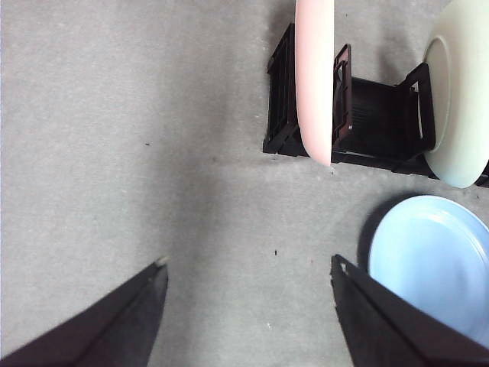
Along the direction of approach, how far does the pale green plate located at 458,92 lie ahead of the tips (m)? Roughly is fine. ~0.21 m
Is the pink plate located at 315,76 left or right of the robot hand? right
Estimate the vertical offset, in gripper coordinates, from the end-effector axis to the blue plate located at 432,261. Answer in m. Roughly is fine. down 0.16 m
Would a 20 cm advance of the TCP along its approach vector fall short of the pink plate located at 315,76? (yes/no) no
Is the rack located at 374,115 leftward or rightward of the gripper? right
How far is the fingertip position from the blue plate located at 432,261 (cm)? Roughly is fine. ~37 cm
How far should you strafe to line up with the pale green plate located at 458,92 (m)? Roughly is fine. right 0.18 m
